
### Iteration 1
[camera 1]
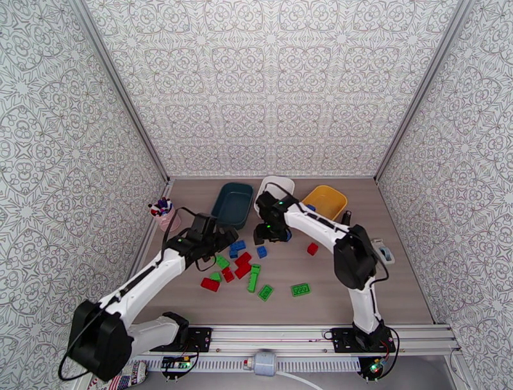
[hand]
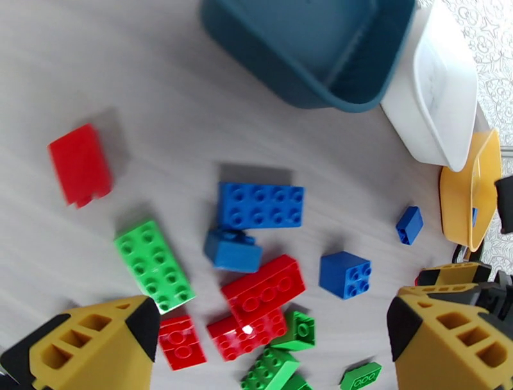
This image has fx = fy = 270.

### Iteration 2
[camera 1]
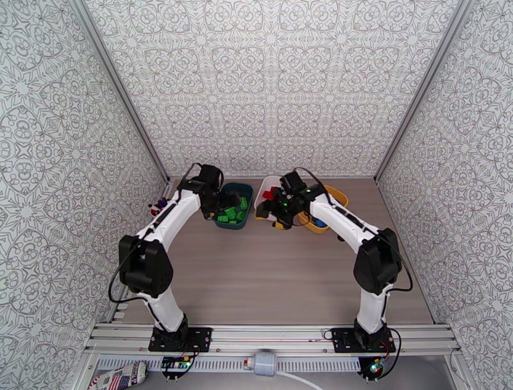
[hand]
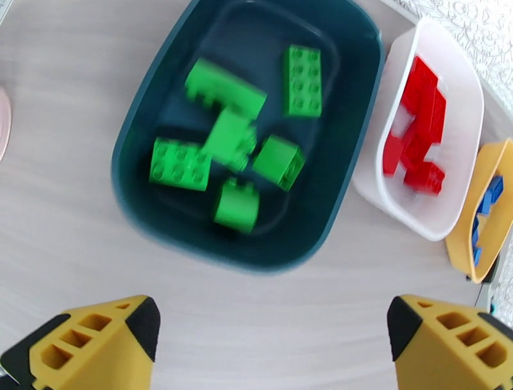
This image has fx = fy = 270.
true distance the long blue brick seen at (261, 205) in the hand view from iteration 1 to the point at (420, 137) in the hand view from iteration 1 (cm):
18.7
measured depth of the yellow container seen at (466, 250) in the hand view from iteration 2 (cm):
27.8
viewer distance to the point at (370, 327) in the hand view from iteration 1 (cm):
30.8
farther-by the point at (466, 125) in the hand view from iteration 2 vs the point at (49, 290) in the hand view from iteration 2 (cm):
8.8
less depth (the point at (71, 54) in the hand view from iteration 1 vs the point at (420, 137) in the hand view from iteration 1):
point at (71, 54) in the hand view from iteration 1
